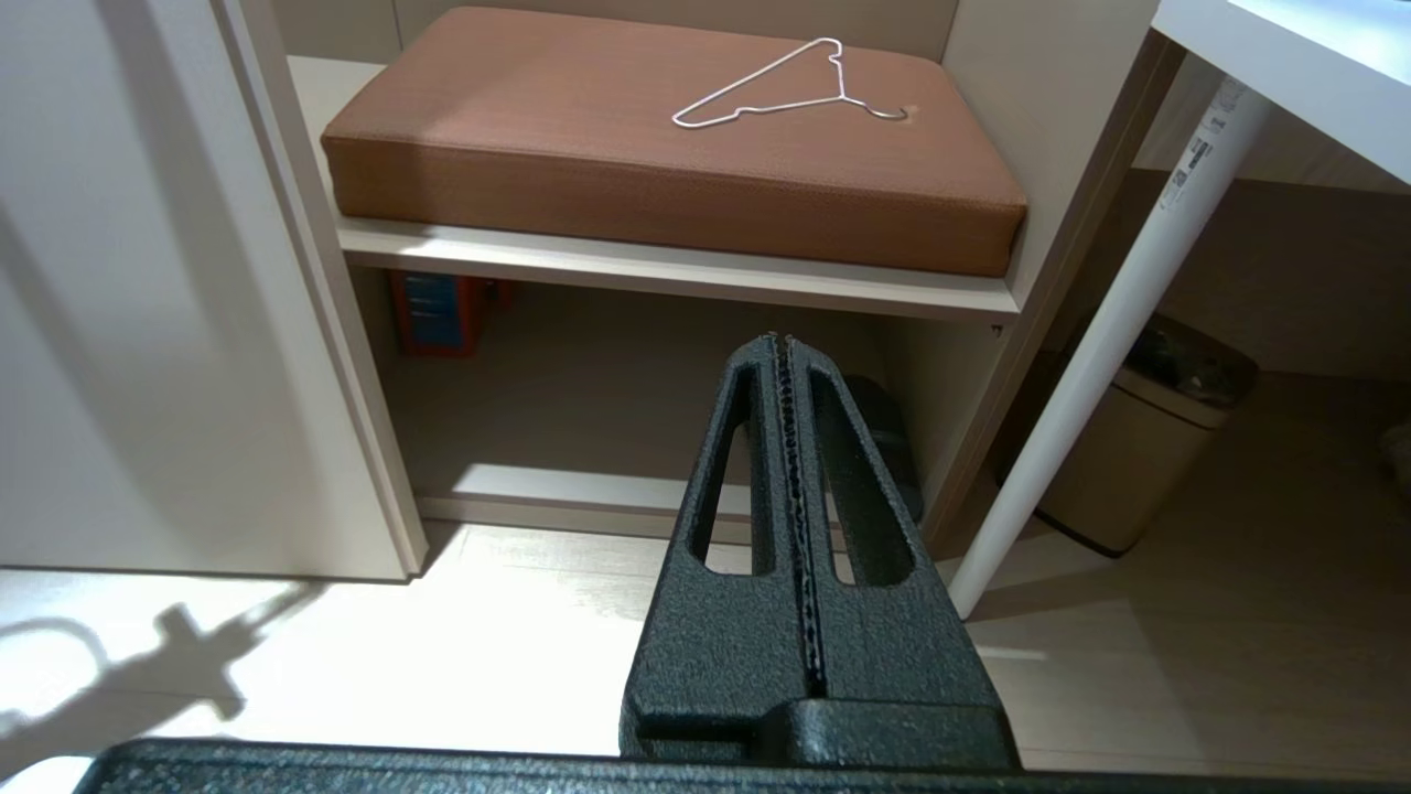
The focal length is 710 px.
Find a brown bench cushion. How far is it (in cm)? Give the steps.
Position in the image: (507, 133)
Endpoints: (347, 105), (1004, 167)
Size in pixels = √((1004 - 347)² + (167 - 105)²) = 660 px
Real size ≈ 65.4 cm
Distance from the camera = focal length × real size / size in pixels = 710 × 65.4 / 660 = 70.4 cm
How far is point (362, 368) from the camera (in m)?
0.68
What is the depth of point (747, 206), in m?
0.68
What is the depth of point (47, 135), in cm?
50.6
